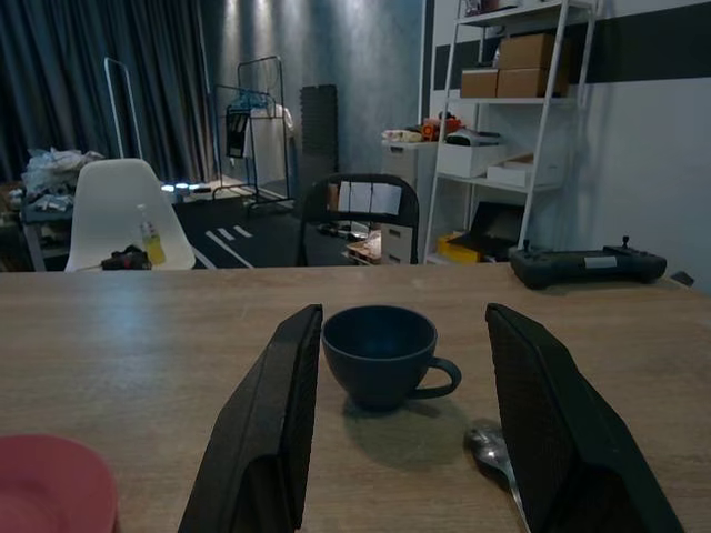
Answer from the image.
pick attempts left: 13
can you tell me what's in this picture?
a gripper is reaching over a wooden table with dishes on it, with chairs, a shelf of boxes and a dark curtain in the room behind.
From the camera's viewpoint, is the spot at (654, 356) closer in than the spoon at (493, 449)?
No.
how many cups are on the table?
just one
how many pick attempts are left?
13 attempts
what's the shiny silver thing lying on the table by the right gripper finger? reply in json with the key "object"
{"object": "spoon"}
